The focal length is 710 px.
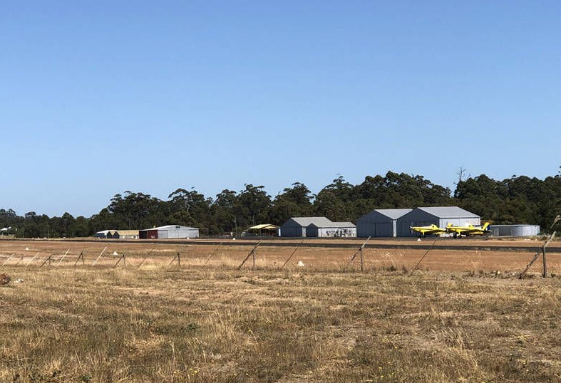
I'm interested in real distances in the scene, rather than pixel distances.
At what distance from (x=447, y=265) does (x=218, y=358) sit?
42.3 meters

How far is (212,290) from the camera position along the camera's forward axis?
3227 cm

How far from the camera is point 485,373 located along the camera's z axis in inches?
516

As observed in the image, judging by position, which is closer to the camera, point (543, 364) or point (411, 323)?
point (543, 364)

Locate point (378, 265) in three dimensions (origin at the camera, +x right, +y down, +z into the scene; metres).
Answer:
(7.16, 5.49, 51.93)

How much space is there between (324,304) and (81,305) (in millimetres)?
8904

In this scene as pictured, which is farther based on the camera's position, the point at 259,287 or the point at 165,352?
the point at 259,287

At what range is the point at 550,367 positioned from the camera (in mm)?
13640

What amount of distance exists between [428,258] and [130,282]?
33164 millimetres

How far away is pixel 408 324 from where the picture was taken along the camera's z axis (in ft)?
66.5

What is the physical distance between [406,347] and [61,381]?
8067 millimetres

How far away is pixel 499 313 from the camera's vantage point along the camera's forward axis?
22.5 m

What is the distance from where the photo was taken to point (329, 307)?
2476 cm

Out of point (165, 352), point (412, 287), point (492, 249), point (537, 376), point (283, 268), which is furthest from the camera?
point (492, 249)

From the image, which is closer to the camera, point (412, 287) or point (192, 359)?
point (192, 359)

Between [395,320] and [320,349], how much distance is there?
20.2 feet

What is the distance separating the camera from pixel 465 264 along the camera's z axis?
56.4 metres

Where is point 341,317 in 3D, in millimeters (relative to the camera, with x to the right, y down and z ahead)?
(1908, 3963, 21831)

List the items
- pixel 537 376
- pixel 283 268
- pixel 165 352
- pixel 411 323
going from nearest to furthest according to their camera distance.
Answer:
1. pixel 537 376
2. pixel 165 352
3. pixel 411 323
4. pixel 283 268

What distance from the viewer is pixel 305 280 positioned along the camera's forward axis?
123ft

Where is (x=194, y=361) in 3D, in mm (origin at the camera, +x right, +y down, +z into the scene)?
(-1762, 3492, 14107)

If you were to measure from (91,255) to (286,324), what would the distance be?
194 feet

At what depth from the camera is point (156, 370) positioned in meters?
12.9
